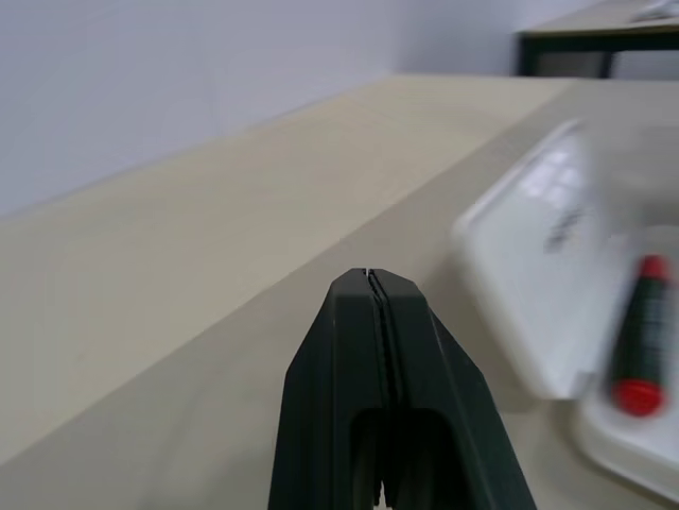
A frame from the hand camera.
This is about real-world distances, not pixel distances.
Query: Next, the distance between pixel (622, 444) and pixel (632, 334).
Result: Approx. 6.1cm
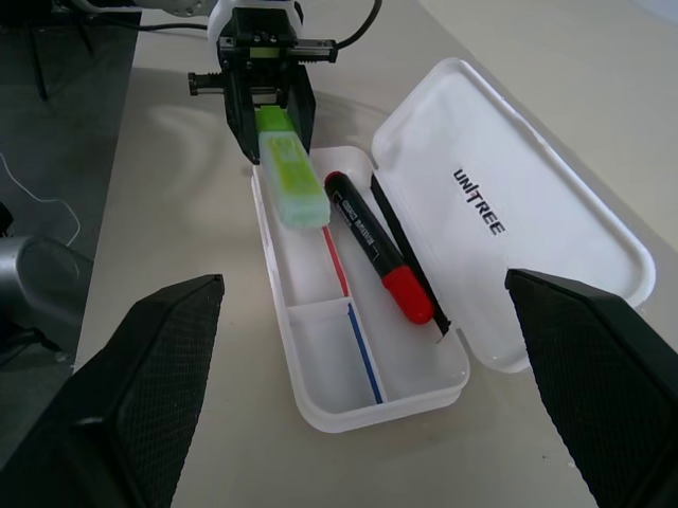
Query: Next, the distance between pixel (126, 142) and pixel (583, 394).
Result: Approx. 35.8cm
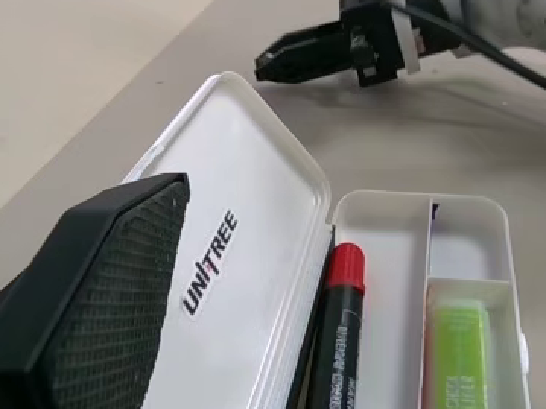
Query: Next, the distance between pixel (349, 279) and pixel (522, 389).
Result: Approx. 8.0cm
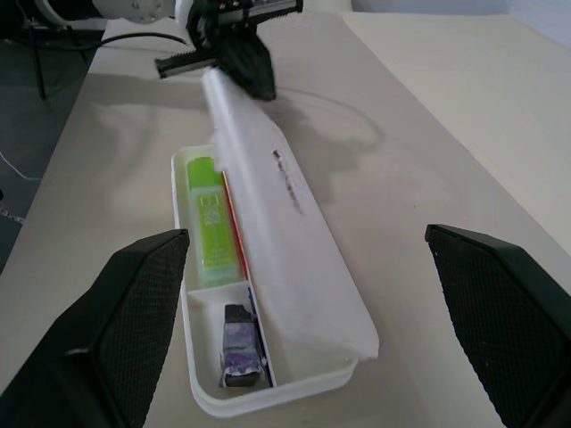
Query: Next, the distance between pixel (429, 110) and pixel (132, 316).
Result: Approx. 43.8cm
